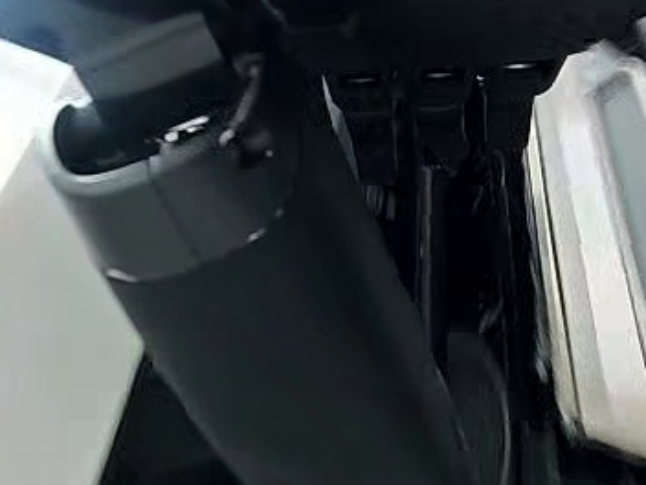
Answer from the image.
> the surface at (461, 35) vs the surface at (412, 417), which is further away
surface at (412, 417)
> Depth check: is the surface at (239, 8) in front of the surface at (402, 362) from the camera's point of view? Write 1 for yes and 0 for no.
1
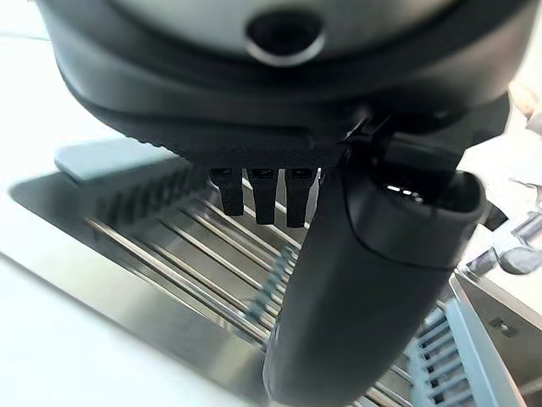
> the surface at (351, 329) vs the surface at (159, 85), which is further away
surface at (351, 329)
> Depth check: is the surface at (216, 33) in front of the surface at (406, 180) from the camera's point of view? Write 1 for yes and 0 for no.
1
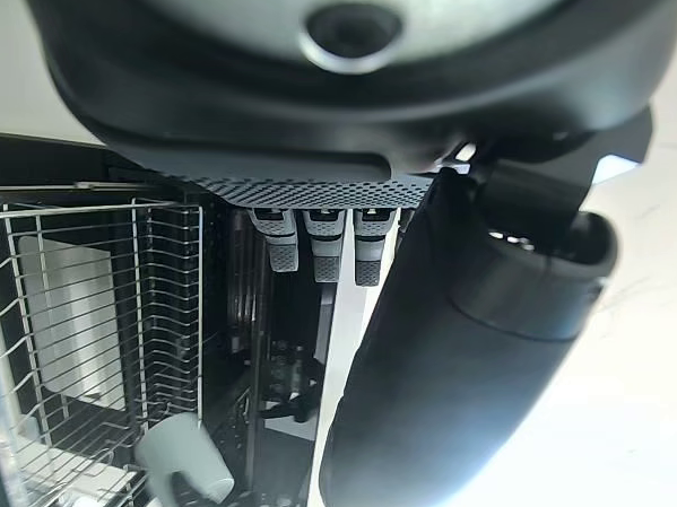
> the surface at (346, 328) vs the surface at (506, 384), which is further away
surface at (346, 328)
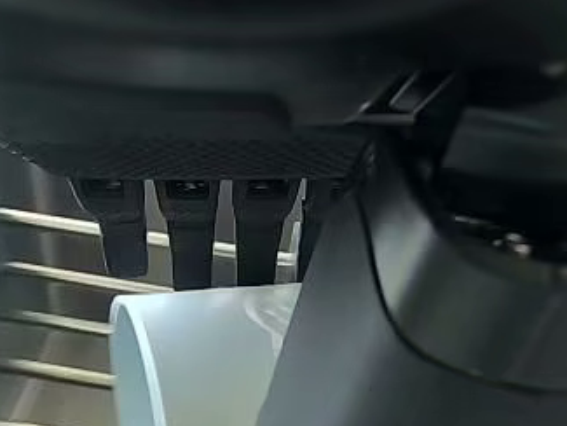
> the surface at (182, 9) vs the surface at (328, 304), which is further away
surface at (328, 304)
